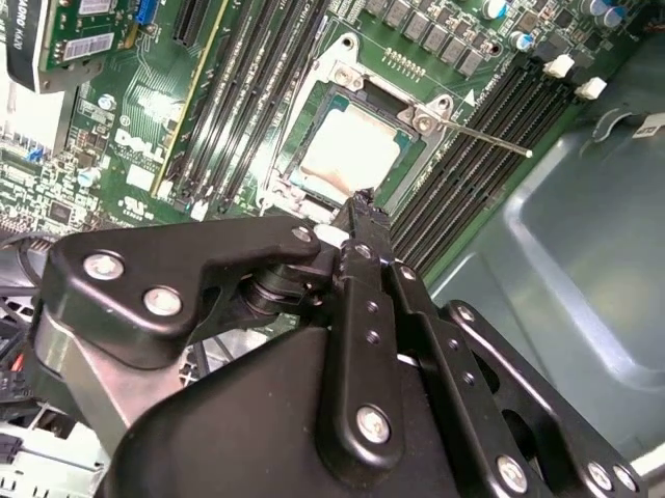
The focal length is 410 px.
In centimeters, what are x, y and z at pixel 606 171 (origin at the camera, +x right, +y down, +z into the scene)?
(12.5, -3.4, 18.5)

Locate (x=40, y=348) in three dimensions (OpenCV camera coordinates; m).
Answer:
(-0.050, 0.018, 0.070)

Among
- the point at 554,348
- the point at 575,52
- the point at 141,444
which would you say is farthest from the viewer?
the point at 575,52

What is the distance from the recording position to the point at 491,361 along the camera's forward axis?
0.107m

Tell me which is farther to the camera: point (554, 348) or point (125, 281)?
point (554, 348)

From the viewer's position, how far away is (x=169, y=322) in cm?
6.6

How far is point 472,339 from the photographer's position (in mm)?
111

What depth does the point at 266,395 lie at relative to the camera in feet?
0.219

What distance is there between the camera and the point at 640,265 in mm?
149

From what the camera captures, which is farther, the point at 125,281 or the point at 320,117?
the point at 320,117

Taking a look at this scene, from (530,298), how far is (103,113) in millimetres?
229

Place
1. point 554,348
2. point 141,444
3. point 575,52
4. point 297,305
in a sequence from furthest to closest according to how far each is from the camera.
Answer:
point 575,52 > point 554,348 > point 297,305 > point 141,444

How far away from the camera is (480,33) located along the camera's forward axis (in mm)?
188

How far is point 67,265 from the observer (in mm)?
65

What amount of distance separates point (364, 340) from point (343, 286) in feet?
0.069

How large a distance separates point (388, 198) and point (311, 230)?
0.122 metres

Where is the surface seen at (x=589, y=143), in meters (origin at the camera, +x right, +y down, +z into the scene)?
(0.128, -0.051, 0.201)

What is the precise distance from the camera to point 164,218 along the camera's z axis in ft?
0.795

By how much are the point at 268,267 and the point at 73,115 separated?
0.569ft

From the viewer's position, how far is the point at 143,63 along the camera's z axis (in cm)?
19.7

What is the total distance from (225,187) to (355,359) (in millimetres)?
174

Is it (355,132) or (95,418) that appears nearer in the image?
(95,418)

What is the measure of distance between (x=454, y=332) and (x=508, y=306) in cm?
11.1
